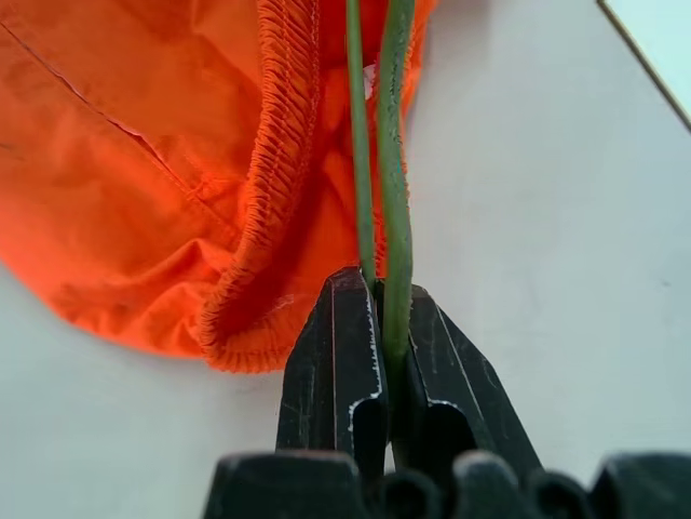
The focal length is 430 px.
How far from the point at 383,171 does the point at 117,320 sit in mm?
97

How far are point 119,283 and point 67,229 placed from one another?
0.029 metres

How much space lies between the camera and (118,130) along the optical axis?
5.95 inches

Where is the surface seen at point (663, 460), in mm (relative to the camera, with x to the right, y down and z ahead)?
(39, 24, 51)

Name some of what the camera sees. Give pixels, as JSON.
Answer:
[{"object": "stiff wire hanger", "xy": [394, 162]}]

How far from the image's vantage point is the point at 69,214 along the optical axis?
138mm

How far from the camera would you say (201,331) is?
0.361 feet

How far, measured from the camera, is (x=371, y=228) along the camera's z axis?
0.281 ft

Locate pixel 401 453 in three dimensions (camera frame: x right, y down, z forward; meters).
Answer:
(0.010, 0.030, 0.066)

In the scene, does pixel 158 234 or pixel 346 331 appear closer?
pixel 346 331

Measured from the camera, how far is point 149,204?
14.0 centimetres

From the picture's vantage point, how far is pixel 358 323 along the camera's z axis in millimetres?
68

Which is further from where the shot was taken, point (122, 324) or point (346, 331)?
point (122, 324)

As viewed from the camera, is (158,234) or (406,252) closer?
(406,252)

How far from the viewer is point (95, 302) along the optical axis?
126 millimetres

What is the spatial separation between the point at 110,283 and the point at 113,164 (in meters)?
0.049

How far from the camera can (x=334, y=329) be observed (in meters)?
0.068

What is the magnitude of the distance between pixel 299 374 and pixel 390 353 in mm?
15
